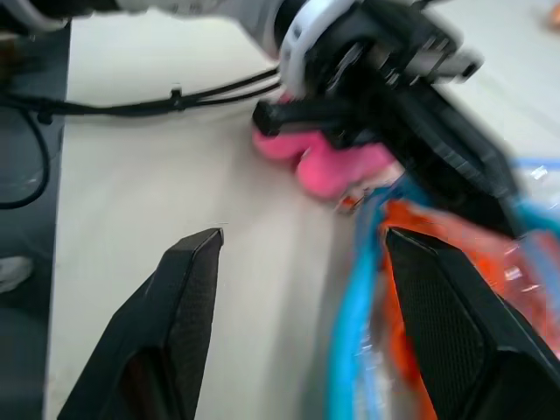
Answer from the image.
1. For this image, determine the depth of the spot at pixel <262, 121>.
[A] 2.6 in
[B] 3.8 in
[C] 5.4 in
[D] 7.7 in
C
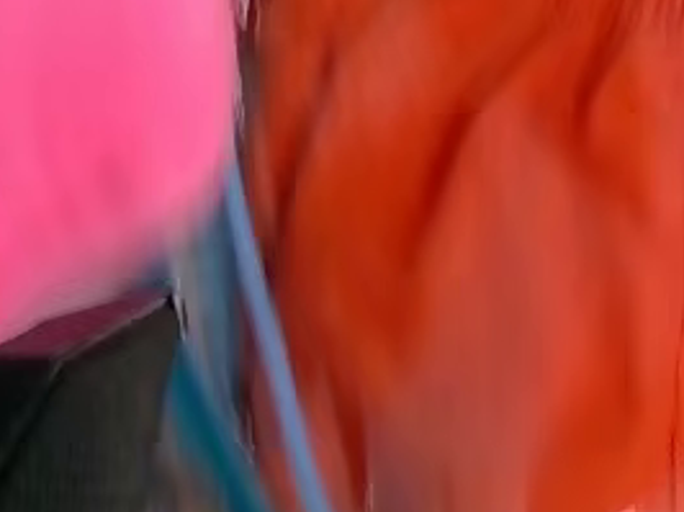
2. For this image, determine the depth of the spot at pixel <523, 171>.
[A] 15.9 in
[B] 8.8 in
B
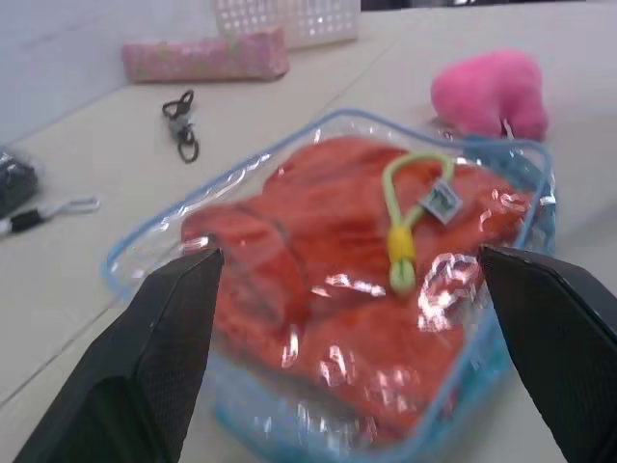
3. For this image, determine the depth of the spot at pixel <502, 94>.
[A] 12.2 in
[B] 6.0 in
A
